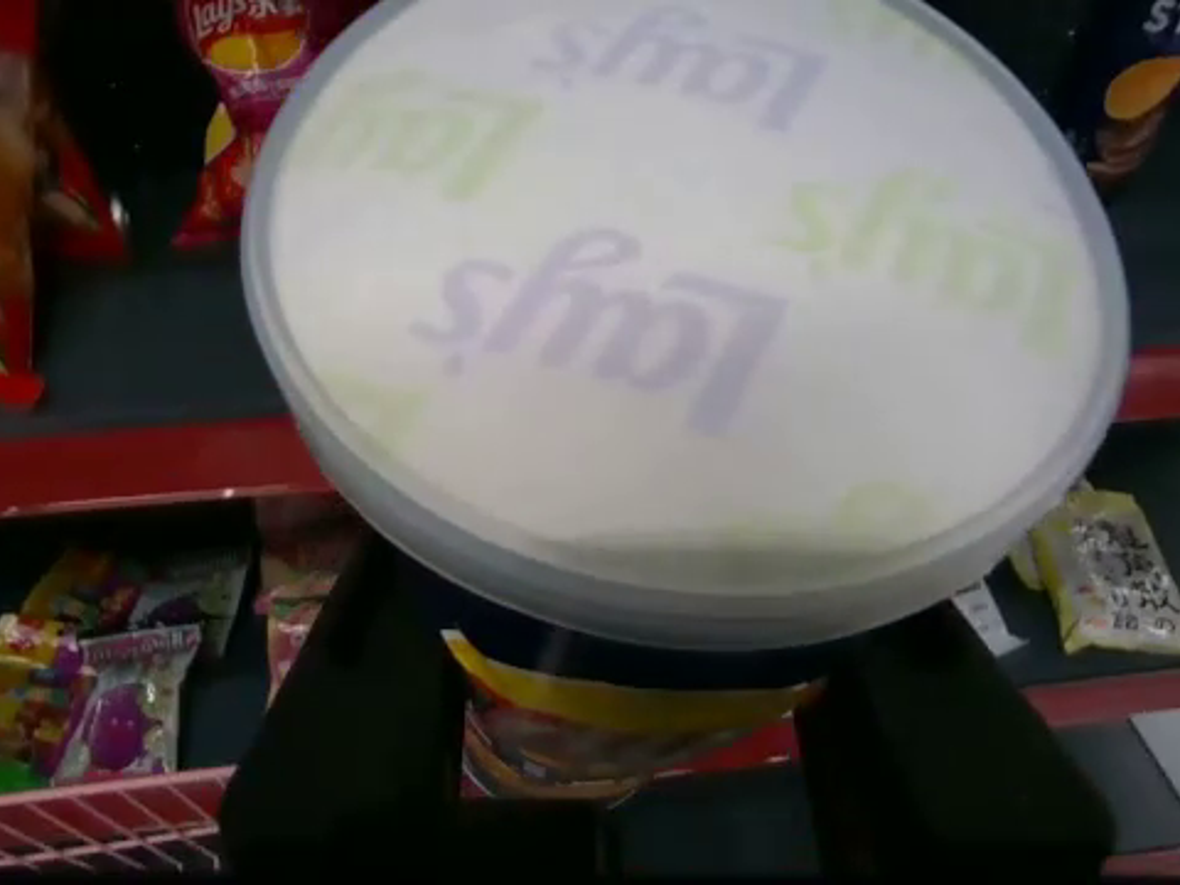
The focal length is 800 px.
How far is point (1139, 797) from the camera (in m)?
1.064
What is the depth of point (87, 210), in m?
0.513
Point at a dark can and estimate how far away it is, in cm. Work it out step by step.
Location: (1149, 35)
Edges: (1077, 46), (1172, 99)
Size in the image = √((1172 - 1077)² + (99 - 46)²) = 109 px
Actual size ≈ 6.4 cm
Distance from the camera = focal length · actual size / size in the image = 800 · 6.4 / 109 = 47.0 cm
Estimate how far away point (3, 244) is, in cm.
43.1
